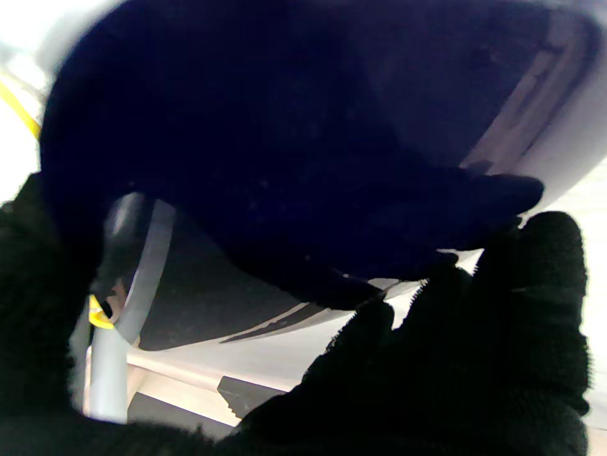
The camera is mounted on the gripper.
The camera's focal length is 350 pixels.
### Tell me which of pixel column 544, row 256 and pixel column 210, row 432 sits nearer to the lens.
pixel column 544, row 256

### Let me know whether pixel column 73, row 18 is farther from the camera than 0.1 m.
yep

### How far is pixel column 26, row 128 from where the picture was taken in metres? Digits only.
0.189

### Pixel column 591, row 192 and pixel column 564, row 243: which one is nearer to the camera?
pixel column 564, row 243

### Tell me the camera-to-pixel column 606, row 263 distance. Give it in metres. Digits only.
0.145

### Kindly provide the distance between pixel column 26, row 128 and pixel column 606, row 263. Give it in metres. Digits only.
0.292

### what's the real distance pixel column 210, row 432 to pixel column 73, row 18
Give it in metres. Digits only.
0.546

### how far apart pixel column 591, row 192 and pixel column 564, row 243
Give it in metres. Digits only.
0.063

